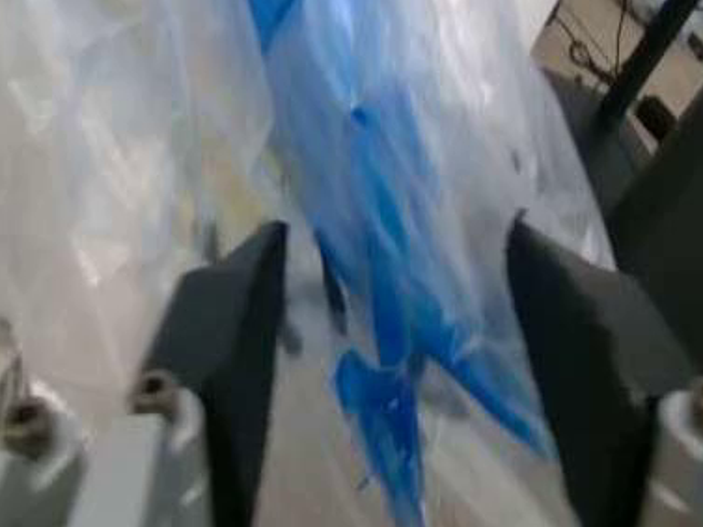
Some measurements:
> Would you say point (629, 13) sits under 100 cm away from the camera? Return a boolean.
False
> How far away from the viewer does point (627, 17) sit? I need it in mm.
2084
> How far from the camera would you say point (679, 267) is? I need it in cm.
62.6
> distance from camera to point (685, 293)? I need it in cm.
62.6
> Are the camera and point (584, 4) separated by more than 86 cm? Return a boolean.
True
